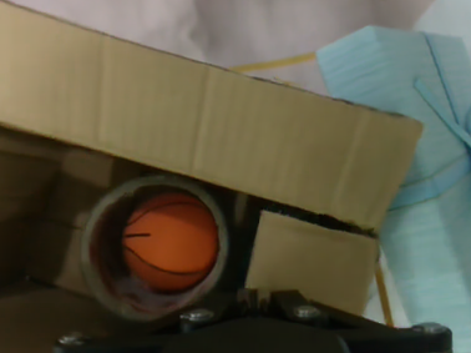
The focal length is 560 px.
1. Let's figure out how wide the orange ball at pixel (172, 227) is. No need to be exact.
Around 6 cm.
